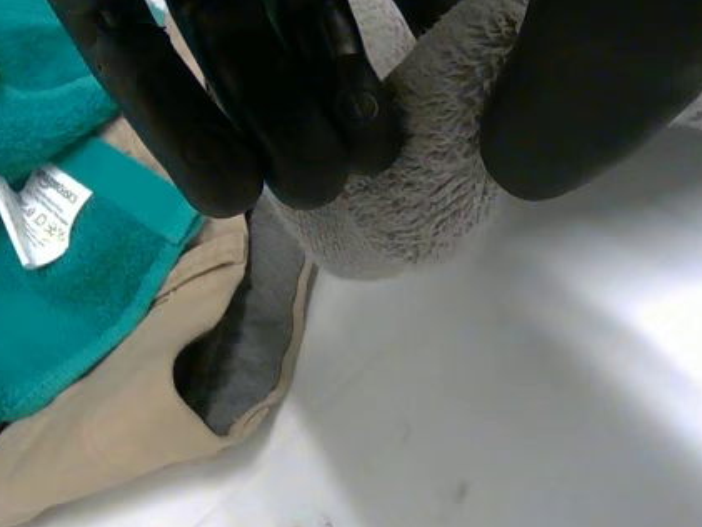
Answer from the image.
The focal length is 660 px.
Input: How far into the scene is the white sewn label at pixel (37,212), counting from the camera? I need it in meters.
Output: Roughly 0.278 meters from the viewpoint.
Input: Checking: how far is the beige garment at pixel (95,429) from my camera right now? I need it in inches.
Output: The camera is 7.9 inches from the beige garment at pixel (95,429).
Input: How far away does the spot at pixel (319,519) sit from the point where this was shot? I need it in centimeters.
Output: Maybe 19.0 centimeters.
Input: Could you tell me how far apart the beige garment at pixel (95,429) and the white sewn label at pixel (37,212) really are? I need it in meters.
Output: The distance is about 0.119 meters.
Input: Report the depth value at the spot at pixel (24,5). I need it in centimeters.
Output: It's about 32.9 centimeters away.
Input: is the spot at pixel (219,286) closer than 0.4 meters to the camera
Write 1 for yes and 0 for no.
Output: 1
